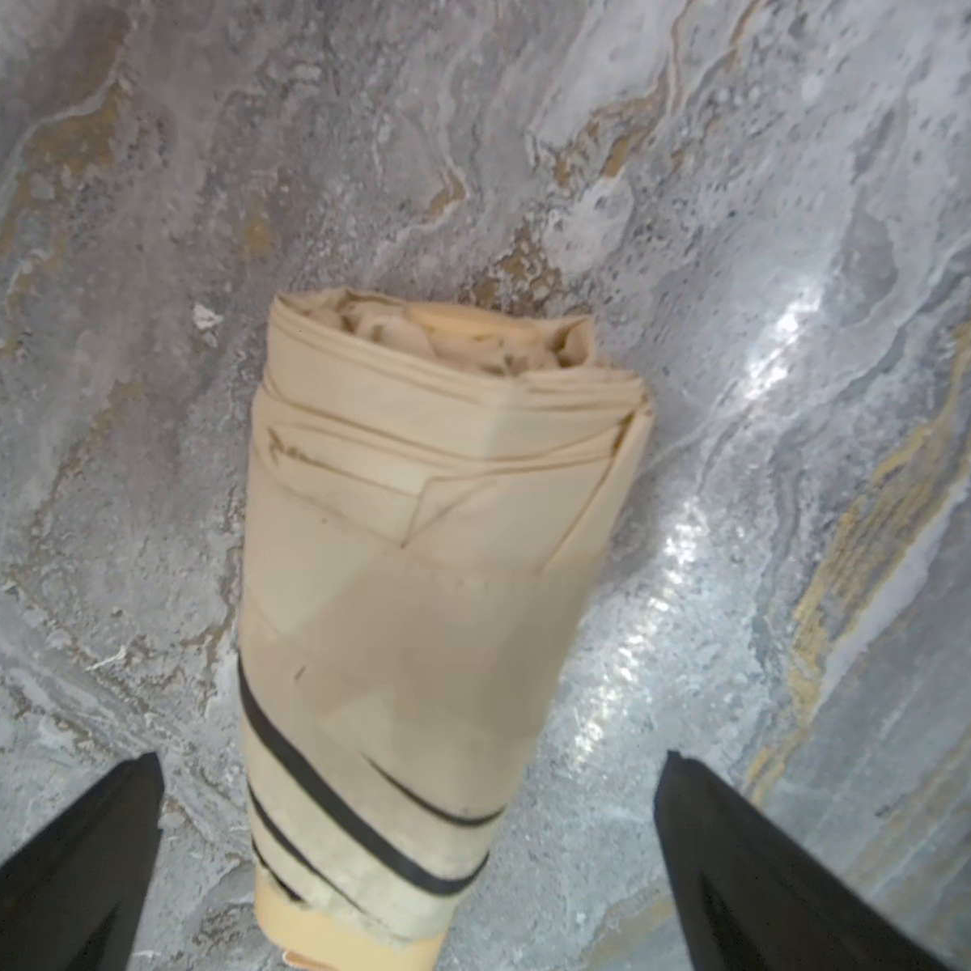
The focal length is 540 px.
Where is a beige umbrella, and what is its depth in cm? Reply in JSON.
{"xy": [453, 430], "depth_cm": 7.5}
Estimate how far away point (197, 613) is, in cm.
14.9
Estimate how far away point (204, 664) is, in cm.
15.5
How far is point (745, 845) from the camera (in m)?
0.071
